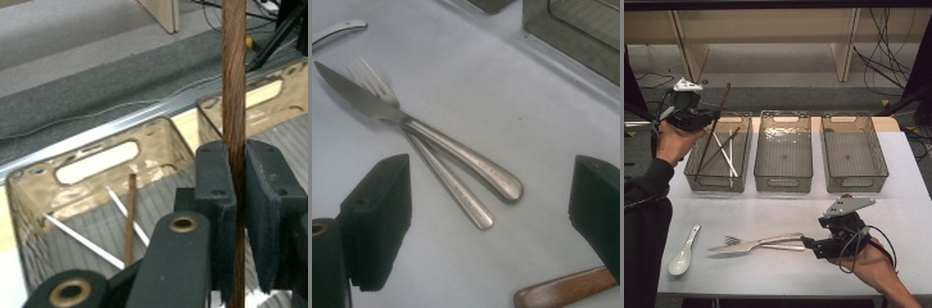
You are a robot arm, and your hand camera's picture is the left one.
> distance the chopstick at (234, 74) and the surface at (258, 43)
~1658 mm
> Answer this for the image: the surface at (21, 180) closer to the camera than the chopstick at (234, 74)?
no
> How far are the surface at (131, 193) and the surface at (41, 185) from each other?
~85 mm
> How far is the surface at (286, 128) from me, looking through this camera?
~402 mm
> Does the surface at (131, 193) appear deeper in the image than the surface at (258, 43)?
no
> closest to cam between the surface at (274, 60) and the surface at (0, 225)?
the surface at (0, 225)
